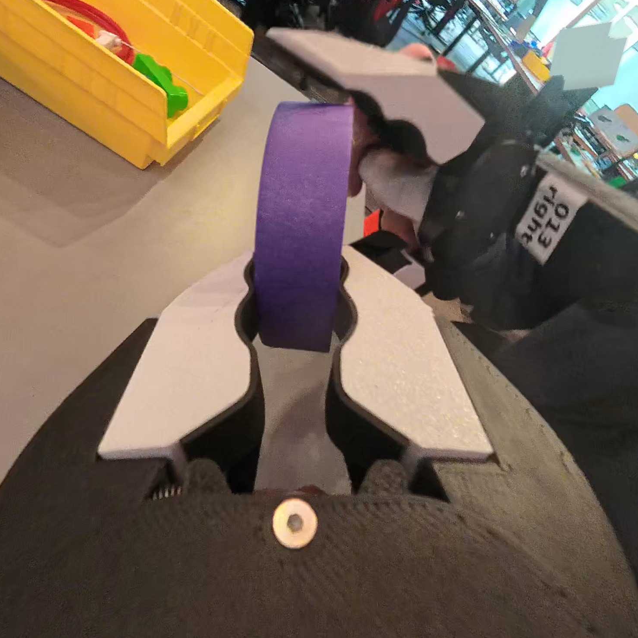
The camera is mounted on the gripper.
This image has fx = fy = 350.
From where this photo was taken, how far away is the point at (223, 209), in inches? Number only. 14.8
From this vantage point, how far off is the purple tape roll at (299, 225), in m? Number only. 0.095
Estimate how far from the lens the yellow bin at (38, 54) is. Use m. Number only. 0.251
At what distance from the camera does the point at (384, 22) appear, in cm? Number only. 192.3
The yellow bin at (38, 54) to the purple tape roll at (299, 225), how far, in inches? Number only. 13.2
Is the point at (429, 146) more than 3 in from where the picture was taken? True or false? true
